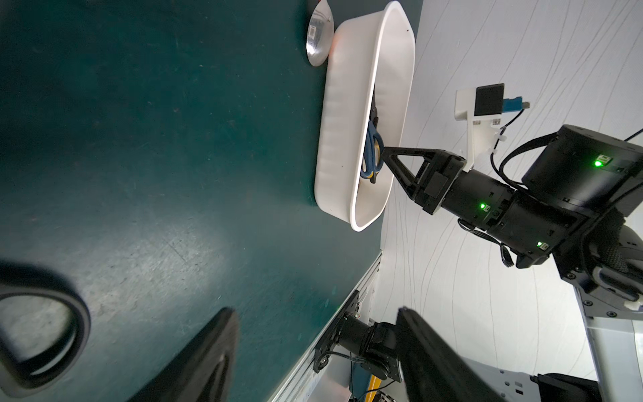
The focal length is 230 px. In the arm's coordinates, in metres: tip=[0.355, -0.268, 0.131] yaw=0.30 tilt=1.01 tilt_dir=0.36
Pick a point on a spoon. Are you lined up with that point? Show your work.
Spoon: pixel (322, 25)
Where the gripper would land, going straight down: (172, 235)
Gap right in the picture ≈ 0.170 m
Gap up in the picture ≈ 0.137 m
Picture right, in the arm's axes = (cos(yaw), sin(yaw)) = (cos(0.30), sin(0.30)) = (0.955, 0.296)
Picture up, in the arm's axes = (-sin(yaw), cos(yaw)) = (-0.296, 0.955)
Move = gap right * picture right + gap up * picture up = 0.170 * (0.955, 0.296) + 0.137 * (-0.296, 0.955) = (0.122, 0.181) m
Target = tip + move = (0.355, -0.268) + (0.122, 0.181) = (0.477, -0.087) m
Length of the move = sqrt(0.122^2 + 0.181^2) = 0.218 m
Lined up (within 0.02 m)? 0.218 >= 0.02, so no
